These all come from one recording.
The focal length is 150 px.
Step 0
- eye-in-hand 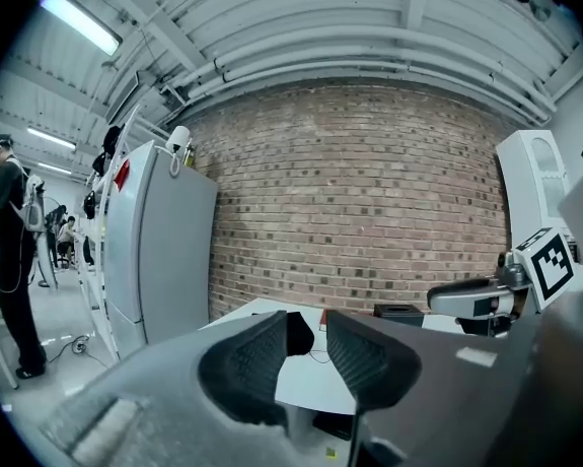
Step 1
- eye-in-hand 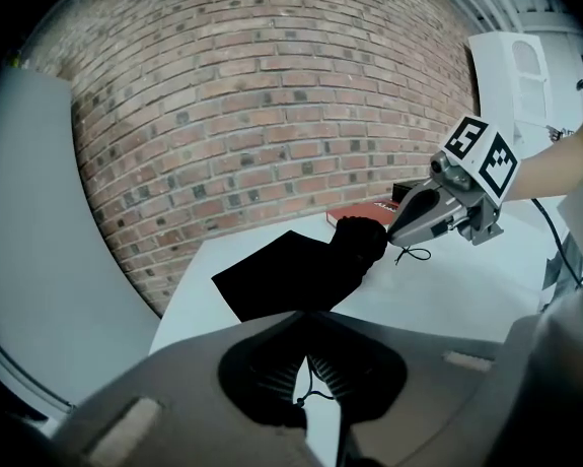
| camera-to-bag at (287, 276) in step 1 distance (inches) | 11 |
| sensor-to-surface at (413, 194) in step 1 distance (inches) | 8 |
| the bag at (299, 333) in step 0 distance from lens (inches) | 21 |
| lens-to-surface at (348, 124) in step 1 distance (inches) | 18 |
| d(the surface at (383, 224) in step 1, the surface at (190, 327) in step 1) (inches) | 18 |
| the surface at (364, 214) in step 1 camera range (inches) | 16 |
